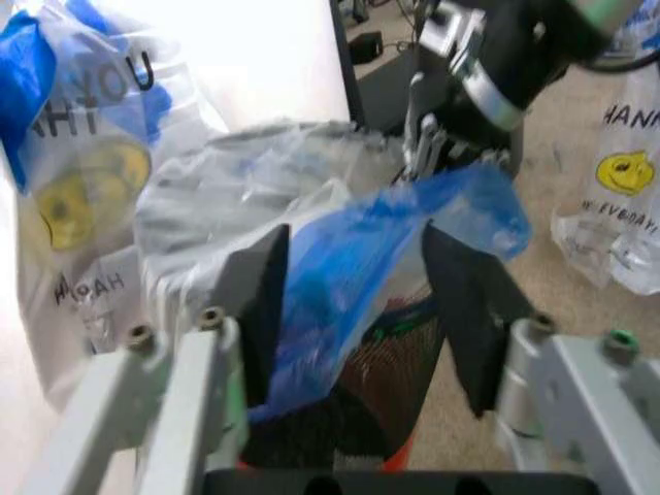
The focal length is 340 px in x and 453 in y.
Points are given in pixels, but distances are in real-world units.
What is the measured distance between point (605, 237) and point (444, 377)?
30.9 cm

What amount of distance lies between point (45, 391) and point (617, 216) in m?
0.781

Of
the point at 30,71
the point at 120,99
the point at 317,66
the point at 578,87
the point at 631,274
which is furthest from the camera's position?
the point at 578,87

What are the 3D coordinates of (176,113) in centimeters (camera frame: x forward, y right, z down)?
(40.2, -18.5, -12.2)

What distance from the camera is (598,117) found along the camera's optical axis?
85.9 cm

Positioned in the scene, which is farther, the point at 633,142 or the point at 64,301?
the point at 633,142

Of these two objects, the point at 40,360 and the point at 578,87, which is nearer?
the point at 40,360

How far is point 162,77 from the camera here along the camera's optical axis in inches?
15.16

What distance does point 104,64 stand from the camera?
33.6 cm

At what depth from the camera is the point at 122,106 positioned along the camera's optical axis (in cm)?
36.4

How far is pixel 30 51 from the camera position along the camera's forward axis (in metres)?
0.296

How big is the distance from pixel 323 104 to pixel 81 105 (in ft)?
1.427

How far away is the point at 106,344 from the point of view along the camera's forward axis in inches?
14.58

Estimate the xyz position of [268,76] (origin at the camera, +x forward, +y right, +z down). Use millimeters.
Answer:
(567, -104, -218)

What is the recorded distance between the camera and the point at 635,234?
500 mm

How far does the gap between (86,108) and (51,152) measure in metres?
0.047

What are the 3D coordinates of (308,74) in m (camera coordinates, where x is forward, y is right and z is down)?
(0.643, -0.041, -0.250)

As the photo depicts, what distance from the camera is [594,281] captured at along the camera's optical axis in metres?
0.537

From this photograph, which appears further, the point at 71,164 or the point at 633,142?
the point at 633,142

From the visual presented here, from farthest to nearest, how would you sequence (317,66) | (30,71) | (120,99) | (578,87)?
1. (578,87)
2. (317,66)
3. (120,99)
4. (30,71)

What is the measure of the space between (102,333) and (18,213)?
0.127 meters

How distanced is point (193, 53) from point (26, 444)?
1.331 ft

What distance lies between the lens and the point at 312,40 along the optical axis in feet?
2.101
